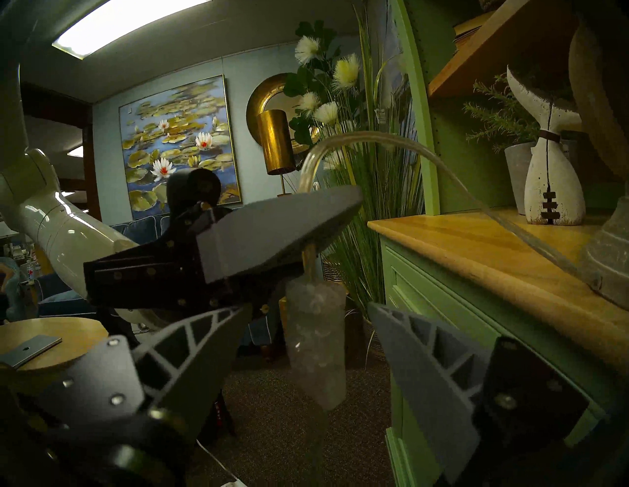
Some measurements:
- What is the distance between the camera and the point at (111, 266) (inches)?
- Its depth is about 4.1 in.
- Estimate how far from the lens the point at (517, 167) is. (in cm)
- Depth: 35.7 cm.
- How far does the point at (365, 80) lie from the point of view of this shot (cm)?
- Looks like 81.6 cm.
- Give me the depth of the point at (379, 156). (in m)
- Estimated at 0.971 m.
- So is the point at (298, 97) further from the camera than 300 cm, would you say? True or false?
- False
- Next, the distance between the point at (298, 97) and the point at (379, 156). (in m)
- About 1.426 m, straight-line.
